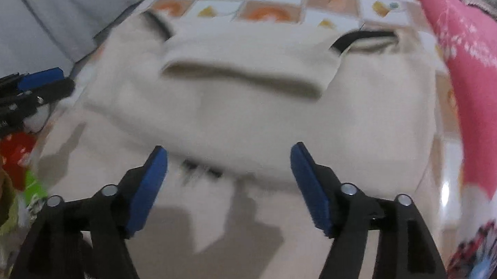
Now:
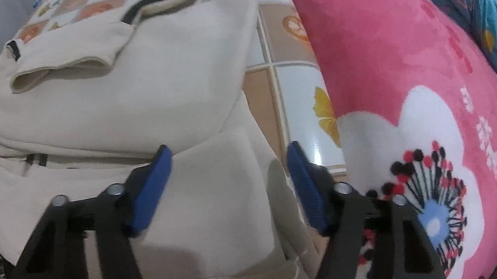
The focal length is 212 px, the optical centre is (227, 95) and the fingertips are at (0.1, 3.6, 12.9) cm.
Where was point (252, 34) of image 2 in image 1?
[434, 102]
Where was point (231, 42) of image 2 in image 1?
[422, 106]
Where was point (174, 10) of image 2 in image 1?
[368, 52]
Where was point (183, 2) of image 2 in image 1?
[376, 46]
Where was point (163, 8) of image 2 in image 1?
[362, 47]
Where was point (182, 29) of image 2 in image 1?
[380, 76]
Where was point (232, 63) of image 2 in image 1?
[425, 127]
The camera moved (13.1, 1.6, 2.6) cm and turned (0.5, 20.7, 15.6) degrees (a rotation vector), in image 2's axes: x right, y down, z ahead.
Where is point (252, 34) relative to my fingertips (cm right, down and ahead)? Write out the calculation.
Same point in image 1: (434, 102)
Lens distortion: too large to triangulate
Depth ≈ 19.3 cm
Right of the camera ≈ 2.4 cm
Down from the camera ≈ -5.7 cm
From the fingertips = (right, down, depth) - fingertips = (2.4, -5.7, 19.3) - (0.1, 3.6, 12.9) = (2.3, -9.3, 6.4) cm
Between the fingers? no
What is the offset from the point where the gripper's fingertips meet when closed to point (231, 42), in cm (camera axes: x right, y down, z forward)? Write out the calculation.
Same point in image 1: (422, 106)
Lens distortion: too large to triangulate
Depth ≈ 17.6 cm
Right of the camera = (x - centre x) * depth / focal length = (231 - 227) * 17.6 / 212 = 0.3 cm
Down from the camera = (y - centre y) * depth / focal length = (42 - 95) * 17.6 / 212 = -4.4 cm
From the fingertips = (right, down, depth) - fingertips = (0.3, -4.4, 17.6) - (0.1, 3.6, 12.9) = (0.2, -8.0, 4.7) cm
Between the fingers? no
